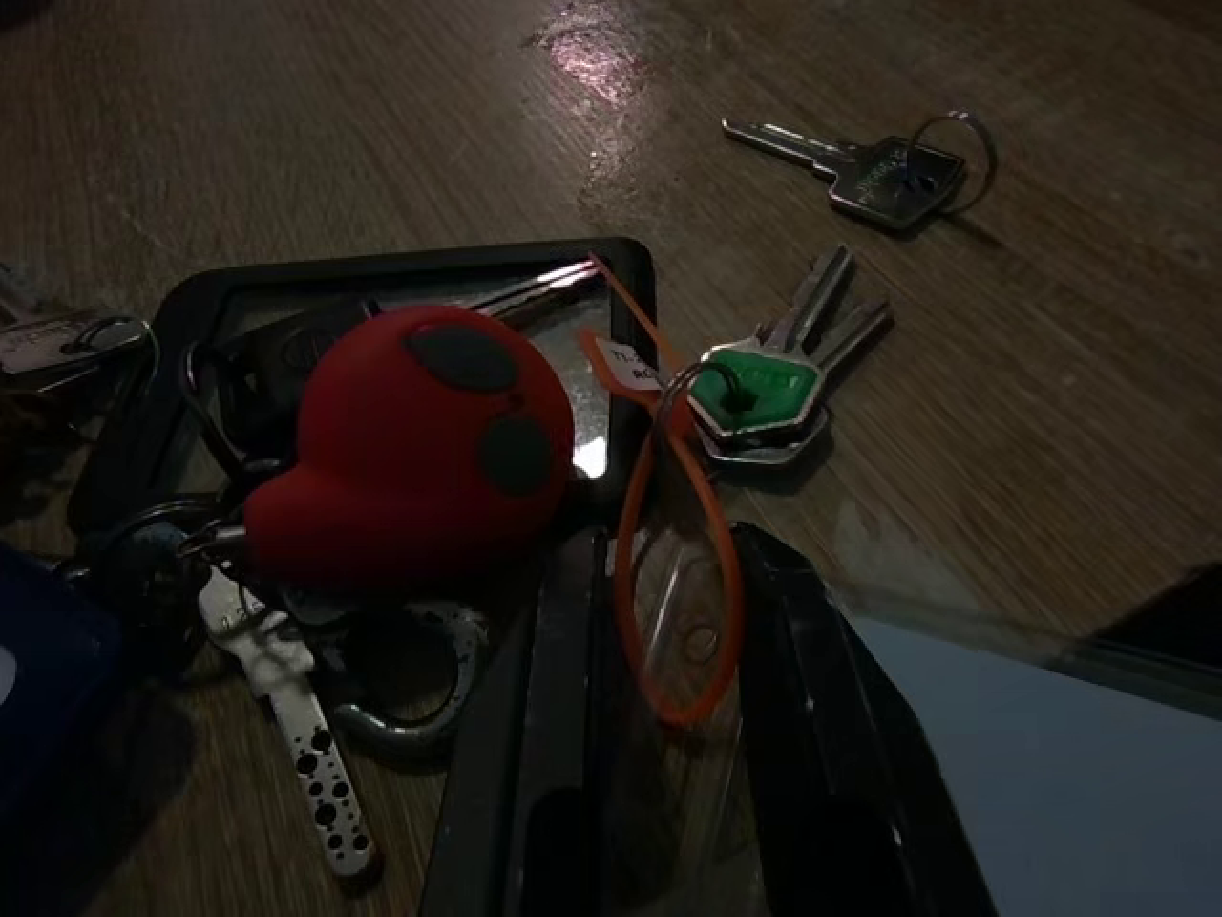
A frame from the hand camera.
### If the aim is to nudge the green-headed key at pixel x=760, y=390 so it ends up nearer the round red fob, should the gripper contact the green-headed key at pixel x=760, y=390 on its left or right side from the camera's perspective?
right

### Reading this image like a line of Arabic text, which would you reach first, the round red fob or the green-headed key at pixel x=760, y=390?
the green-headed key

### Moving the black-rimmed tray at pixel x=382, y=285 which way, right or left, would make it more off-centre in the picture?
left

